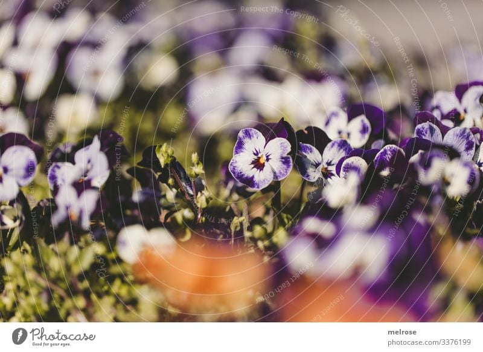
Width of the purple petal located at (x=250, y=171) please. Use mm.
around 20 mm
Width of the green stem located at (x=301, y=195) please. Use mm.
around 2 mm
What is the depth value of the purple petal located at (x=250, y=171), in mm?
around 187 mm
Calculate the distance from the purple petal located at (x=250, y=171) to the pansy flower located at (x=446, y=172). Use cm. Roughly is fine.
around 9 cm
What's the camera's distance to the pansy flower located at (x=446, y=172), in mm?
around 191 mm
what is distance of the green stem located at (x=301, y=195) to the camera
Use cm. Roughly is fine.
around 19 cm
